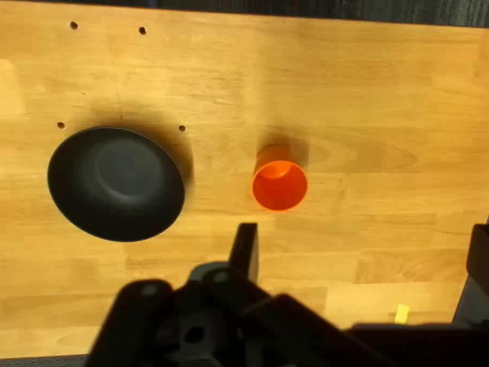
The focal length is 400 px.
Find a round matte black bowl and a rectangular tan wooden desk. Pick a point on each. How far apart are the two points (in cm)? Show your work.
Round matte black bowl: pixel (116, 184), depth: about 58.5 cm
Rectangular tan wooden desk: pixel (404, 108), depth: about 58.7 cm
Gap in the image plane: about 44.3 cm
Depth gap = 58.7 - 58.5 = 0.2 cm
Distance = sqrt(gap in the image plane^2 + depth gap^2) = sqrt(44.3^2 + 0.2^2) = 44.3 cm
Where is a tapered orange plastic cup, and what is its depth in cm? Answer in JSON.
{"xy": [280, 182], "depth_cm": 59.7}
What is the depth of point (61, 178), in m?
0.53
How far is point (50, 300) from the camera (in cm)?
67.7
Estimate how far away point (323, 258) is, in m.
0.70
